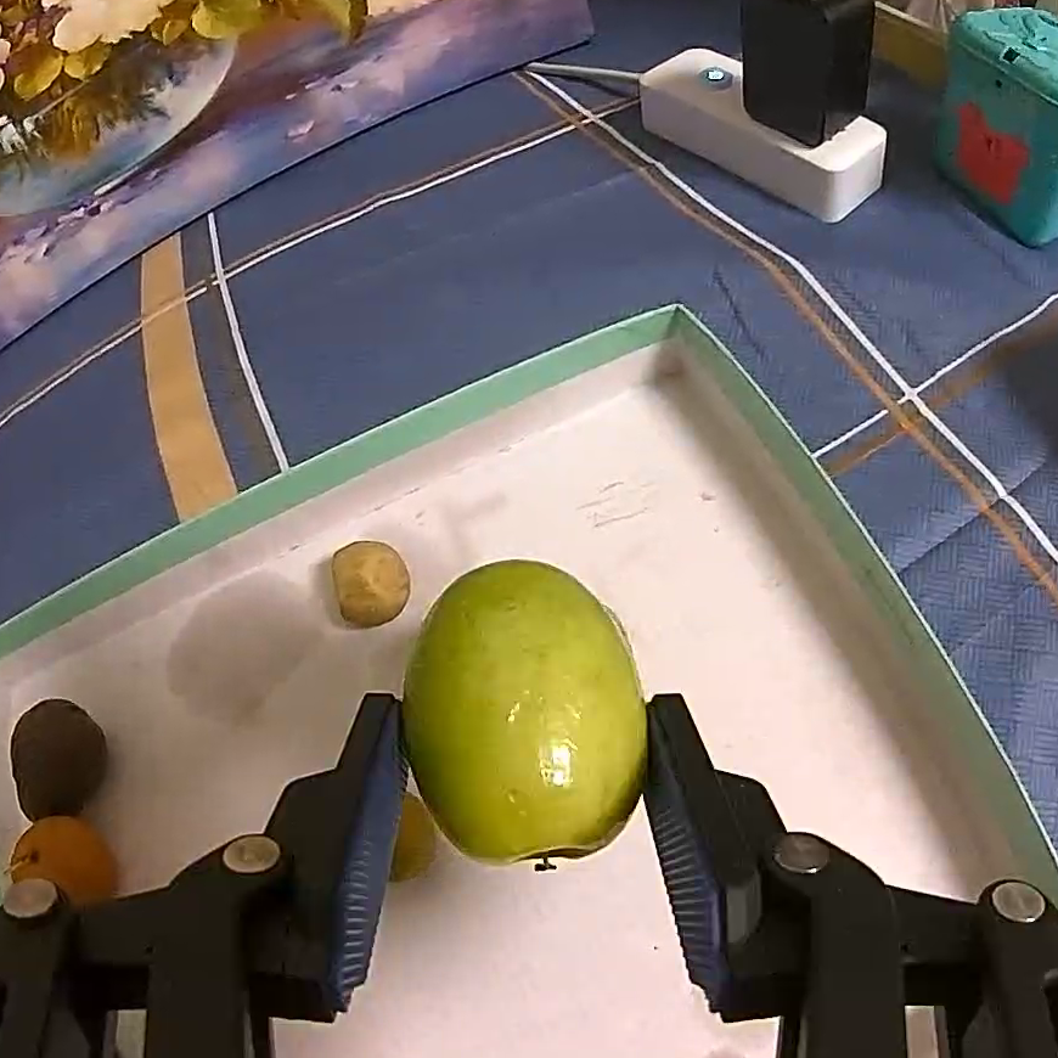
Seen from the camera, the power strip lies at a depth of 11.4 inches.
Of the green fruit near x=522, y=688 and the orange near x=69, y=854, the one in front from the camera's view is the green fruit.
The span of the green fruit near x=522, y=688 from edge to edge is 1.4 inches.
